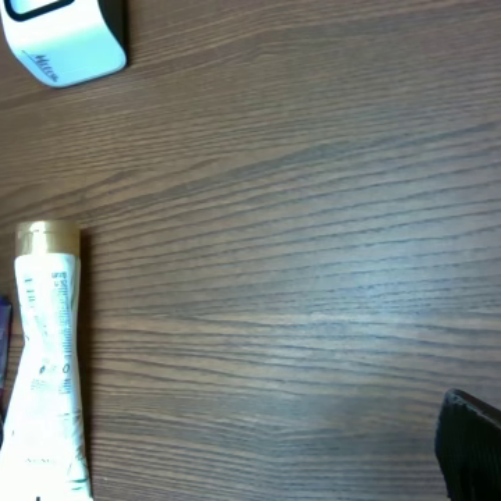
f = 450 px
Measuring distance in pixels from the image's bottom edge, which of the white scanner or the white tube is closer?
the white tube
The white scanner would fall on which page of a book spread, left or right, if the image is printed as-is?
left
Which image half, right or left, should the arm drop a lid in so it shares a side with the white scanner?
left
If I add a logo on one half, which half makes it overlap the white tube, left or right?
left
